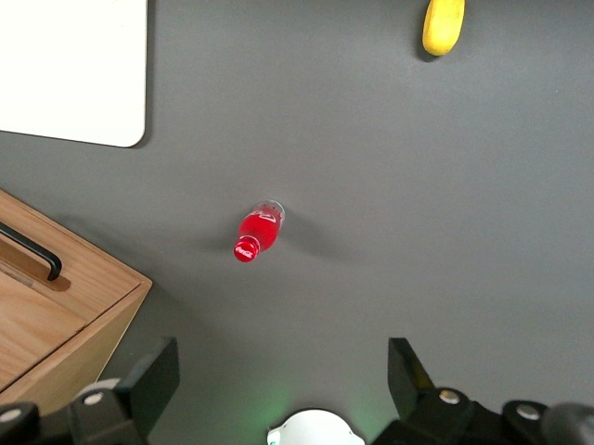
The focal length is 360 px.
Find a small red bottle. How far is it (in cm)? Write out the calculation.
Location: (261, 226)
Opposite edges: (242, 221), (274, 240)
Apparent span = sqrt((274 - 242)**2 + (240 - 221)**2) = 37 px
Actual span ~ 5.0 cm
Depth = focal length * actual span / apparent span = 360 * 5.0 / 37 = 48.6 cm
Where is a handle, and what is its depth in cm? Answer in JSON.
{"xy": [19, 238], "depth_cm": 48.9}
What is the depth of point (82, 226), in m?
0.619
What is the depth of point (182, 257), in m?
0.627
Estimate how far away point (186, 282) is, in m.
0.639
